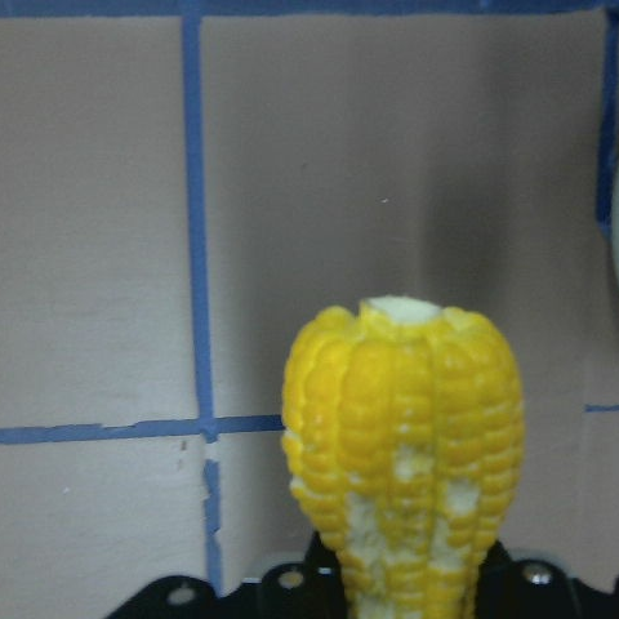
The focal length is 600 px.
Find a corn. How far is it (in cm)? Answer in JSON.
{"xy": [402, 412], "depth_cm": 10.0}
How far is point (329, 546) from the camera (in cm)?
11.3
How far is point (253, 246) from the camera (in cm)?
34.8
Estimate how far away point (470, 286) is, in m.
0.36
